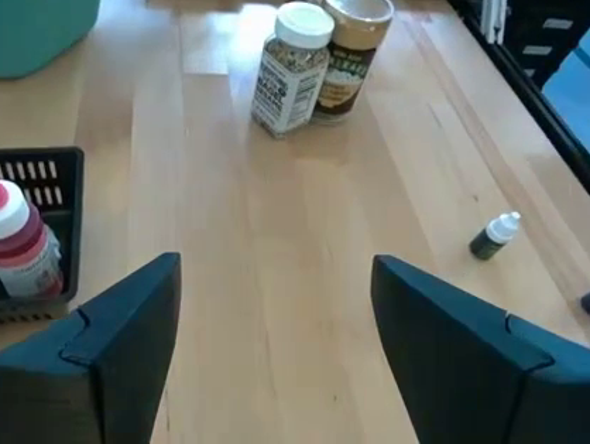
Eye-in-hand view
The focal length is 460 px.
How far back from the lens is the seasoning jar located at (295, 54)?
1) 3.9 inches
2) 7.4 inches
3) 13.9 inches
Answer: 3) 13.9 inches
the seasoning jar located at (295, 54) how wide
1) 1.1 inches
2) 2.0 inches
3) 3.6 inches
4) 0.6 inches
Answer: 2) 2.0 inches
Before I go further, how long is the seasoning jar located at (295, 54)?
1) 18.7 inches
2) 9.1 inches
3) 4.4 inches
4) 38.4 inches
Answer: 3) 4.4 inches
